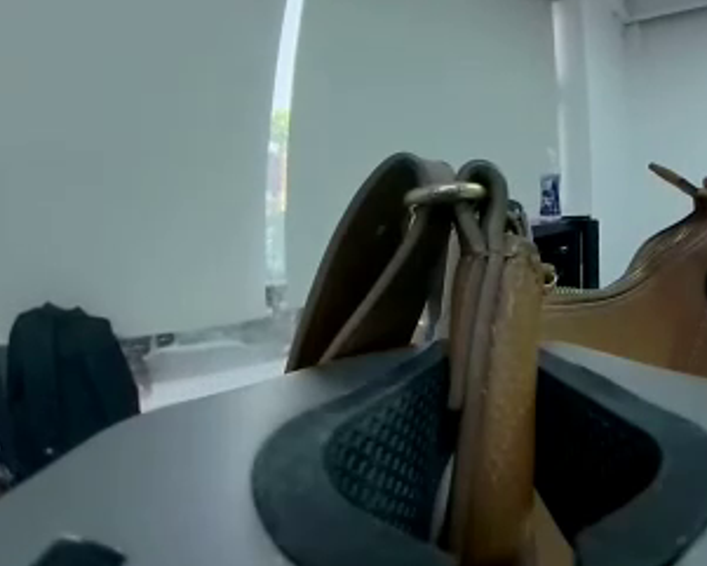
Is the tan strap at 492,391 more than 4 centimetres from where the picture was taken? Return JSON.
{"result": true}
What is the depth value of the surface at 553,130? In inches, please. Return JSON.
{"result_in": 72.1}
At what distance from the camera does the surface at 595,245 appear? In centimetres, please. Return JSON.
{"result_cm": 96.7}
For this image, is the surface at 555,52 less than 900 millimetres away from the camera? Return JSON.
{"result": false}
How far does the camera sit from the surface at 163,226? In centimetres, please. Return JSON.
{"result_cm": 98.3}
